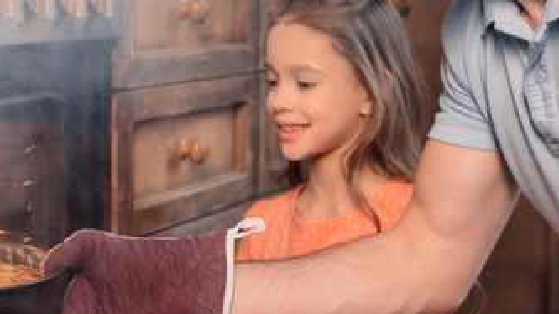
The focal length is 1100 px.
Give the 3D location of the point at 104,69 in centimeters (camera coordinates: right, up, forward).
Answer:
(-23, 12, 146)

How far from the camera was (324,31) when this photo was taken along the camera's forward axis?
1725 millimetres

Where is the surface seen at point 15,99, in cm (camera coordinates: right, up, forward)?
(-31, 7, 127)

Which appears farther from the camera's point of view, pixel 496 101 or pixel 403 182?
pixel 403 182

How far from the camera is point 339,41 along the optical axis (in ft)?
5.69

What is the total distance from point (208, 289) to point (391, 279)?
27 cm

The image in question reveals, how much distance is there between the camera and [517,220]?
8.52 ft

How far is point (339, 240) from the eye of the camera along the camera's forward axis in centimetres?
170

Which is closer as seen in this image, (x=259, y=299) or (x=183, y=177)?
(x=259, y=299)

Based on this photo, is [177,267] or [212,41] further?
[212,41]

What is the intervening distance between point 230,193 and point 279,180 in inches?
7.1

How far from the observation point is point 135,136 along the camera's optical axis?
1.56 m

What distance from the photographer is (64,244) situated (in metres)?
1.18

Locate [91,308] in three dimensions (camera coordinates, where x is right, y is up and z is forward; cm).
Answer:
(-20, -16, 119)

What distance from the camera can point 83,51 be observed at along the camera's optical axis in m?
1.42

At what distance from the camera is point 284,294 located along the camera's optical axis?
1.31 metres

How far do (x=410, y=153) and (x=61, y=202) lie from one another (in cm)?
63

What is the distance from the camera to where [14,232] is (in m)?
1.39

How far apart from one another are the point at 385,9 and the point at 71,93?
625 millimetres

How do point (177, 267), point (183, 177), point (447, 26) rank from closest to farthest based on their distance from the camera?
1. point (177, 267)
2. point (447, 26)
3. point (183, 177)

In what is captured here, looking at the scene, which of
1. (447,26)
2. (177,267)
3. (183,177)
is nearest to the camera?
(177,267)

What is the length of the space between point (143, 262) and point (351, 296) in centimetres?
28

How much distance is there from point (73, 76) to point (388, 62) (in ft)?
1.94
